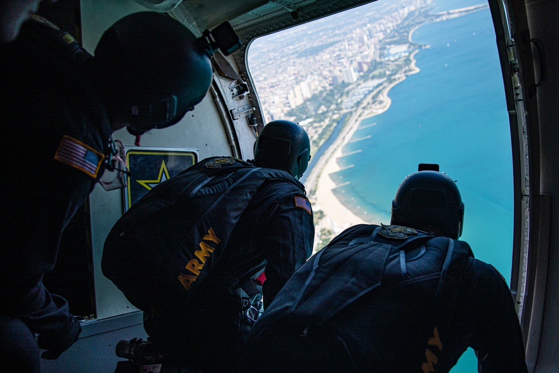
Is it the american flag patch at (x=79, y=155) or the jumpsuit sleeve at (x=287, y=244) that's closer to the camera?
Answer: the american flag patch
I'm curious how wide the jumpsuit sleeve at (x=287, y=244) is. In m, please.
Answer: 0.15 m
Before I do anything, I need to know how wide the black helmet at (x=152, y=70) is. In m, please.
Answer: 0.24 m
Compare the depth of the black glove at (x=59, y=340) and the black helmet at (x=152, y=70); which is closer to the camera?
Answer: the black helmet
